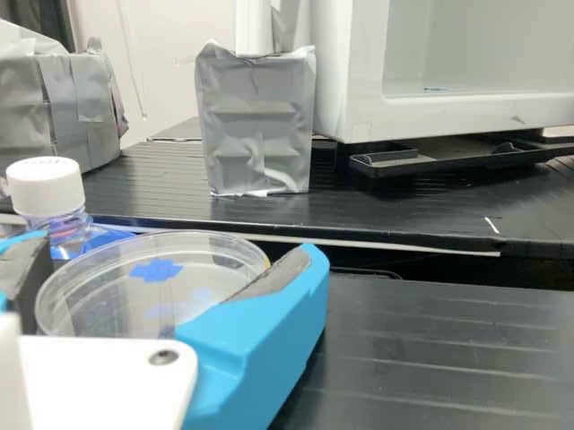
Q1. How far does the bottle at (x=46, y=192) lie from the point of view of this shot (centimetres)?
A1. Around 23.2 centimetres

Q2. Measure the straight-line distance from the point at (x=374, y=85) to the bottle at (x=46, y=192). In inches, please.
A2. Around 9.9 inches

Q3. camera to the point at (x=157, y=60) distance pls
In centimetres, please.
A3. Around 108.4 centimetres

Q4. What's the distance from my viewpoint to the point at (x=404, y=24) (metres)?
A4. Around 0.630 metres

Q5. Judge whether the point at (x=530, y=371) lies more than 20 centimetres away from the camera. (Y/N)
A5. N

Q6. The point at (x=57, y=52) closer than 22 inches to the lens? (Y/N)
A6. Y

